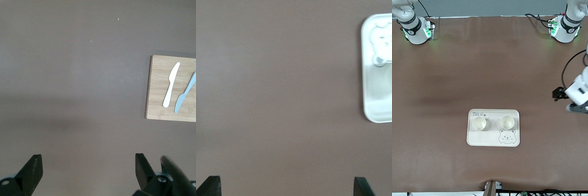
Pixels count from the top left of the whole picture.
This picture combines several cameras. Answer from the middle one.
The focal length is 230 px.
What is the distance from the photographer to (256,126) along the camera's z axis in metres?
0.485

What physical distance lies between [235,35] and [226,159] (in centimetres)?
26.5

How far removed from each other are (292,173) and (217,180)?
1.228 ft

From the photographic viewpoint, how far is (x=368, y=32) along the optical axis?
449 mm

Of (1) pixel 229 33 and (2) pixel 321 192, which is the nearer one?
(1) pixel 229 33

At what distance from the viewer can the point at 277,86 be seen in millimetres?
473

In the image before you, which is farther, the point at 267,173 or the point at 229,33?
the point at 267,173

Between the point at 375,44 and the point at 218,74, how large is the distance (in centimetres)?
32.8

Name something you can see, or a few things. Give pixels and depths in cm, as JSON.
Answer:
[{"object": "tray", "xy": [387, 95], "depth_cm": 46.6}]

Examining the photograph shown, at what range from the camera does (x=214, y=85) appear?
0.474 m

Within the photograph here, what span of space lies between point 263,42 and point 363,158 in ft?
1.073

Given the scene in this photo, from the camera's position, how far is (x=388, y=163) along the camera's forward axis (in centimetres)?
49.1

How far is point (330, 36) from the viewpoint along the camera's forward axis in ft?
1.499

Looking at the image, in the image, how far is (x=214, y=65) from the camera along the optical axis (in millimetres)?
469

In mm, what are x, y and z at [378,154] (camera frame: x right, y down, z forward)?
(187, 125, 488)

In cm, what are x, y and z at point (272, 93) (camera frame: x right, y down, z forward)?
(-4.3, -0.9, 47.4)

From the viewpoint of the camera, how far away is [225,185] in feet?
1.653
